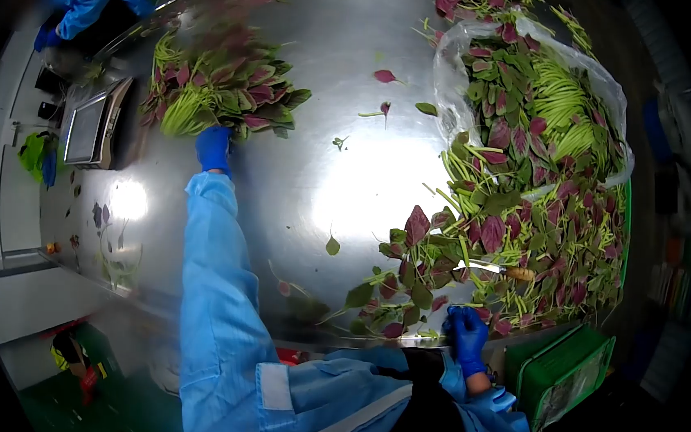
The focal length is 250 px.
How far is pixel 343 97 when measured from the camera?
49.9 centimetres

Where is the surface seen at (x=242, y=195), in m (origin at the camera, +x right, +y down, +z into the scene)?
(-0.231, -0.046, 0.530)

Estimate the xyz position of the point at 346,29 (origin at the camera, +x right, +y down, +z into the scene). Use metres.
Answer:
(0.009, -0.456, 0.495)

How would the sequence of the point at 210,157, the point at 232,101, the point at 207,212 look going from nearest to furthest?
the point at 207,212
the point at 210,157
the point at 232,101

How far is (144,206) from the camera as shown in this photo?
0.56 meters

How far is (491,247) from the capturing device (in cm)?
44.4

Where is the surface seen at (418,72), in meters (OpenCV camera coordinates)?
(0.166, -0.316, 0.480)

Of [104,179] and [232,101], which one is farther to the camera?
[104,179]

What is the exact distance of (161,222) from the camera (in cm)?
55.6

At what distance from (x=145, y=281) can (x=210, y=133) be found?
51.2cm

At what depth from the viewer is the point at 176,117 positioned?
47.2 centimetres

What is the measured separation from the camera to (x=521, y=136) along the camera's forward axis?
406mm

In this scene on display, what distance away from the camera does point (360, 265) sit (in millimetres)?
498

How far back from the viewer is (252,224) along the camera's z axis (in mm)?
526

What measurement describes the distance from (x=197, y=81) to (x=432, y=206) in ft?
1.96

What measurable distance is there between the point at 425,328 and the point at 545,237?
352mm

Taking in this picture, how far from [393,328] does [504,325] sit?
0.893 ft

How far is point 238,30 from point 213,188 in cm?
36.5

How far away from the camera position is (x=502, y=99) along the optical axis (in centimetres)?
38.7

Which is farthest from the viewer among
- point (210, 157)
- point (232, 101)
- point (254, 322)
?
point (232, 101)

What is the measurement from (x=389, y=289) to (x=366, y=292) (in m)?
0.05

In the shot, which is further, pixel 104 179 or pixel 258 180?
pixel 104 179
